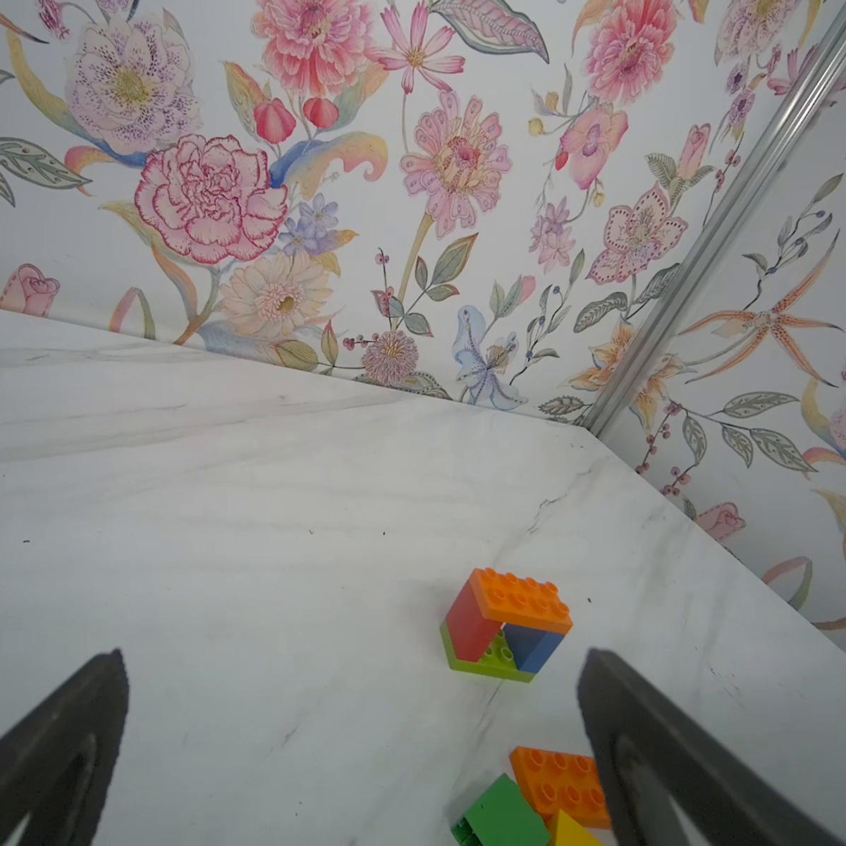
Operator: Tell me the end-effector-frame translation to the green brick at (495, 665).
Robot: Right 94 mm, then down 197 mm, then forward 150 mm
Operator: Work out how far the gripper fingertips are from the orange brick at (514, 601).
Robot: 239 mm
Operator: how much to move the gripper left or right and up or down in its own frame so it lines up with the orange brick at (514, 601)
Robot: Right 101 mm, then down 149 mm
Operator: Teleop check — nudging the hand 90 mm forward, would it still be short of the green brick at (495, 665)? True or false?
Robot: True
